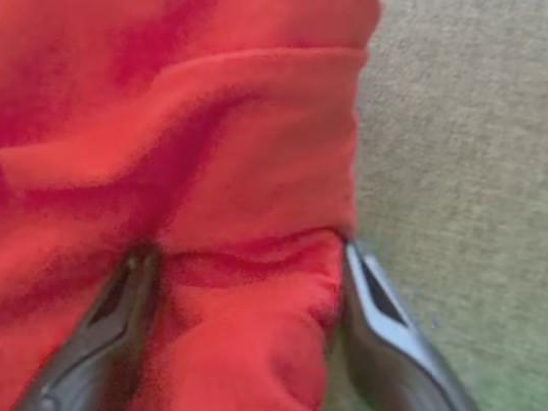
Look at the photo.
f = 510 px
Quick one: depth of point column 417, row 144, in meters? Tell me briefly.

The depth of point column 417, row 144 is 0.111 m.

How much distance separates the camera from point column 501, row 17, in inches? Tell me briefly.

Looking through the camera, point column 501, row 17 is about 4.8 in away.

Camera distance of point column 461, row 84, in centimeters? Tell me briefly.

The distance from the camera to point column 461, row 84 is 11.6 cm.

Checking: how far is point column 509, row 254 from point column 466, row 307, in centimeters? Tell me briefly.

The Euclidean distance from point column 509, row 254 to point column 466, row 307 measures 1.3 cm.

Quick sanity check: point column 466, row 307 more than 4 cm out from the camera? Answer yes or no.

yes

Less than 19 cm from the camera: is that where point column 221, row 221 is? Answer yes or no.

yes

